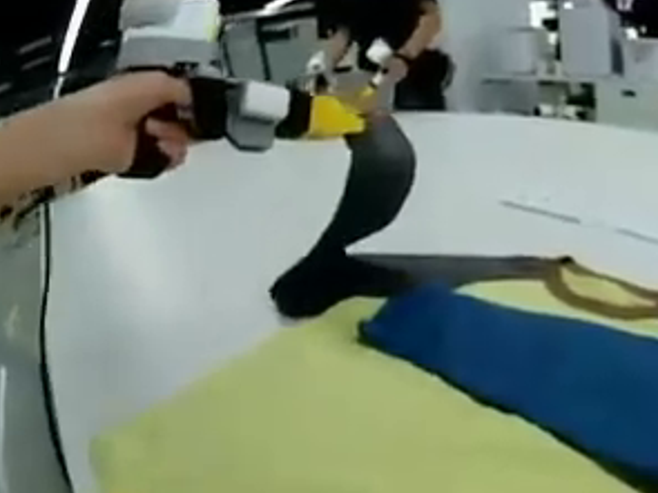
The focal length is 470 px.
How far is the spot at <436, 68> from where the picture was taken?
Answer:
168.0 cm
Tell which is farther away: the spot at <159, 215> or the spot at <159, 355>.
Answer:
the spot at <159, 215>
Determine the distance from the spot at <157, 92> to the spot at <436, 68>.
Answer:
159.7 cm
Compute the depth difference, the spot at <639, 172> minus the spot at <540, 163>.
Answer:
-11.4 cm
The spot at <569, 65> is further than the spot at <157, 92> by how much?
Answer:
191.3 cm
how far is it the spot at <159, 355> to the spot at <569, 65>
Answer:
253.0 cm
